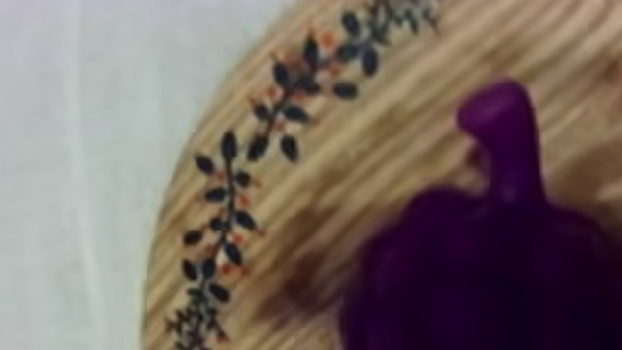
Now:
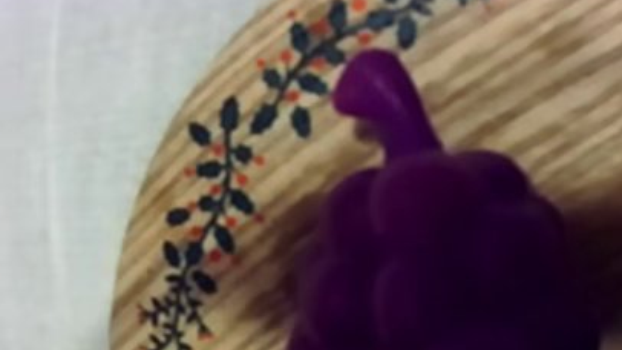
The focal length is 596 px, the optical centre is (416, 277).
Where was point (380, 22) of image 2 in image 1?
[347, 55]
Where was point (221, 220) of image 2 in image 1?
[229, 237]
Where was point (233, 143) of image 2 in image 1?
[234, 170]
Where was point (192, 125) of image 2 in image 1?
[198, 157]
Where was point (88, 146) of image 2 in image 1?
[111, 182]
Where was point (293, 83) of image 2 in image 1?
[279, 115]
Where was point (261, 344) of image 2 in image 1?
[271, 343]
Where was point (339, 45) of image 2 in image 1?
[315, 78]
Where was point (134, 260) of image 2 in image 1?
[158, 277]
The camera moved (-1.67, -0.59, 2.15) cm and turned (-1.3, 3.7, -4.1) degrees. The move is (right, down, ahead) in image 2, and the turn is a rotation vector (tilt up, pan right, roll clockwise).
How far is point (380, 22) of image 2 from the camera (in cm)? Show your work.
Same point in image 1: (347, 55)
Lens distortion: too large to triangulate
Depth ≈ 13.8 cm
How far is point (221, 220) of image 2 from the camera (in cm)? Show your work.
Same point in image 1: (229, 237)
Lens distortion: too large to triangulate
Depth ≈ 15.6 cm
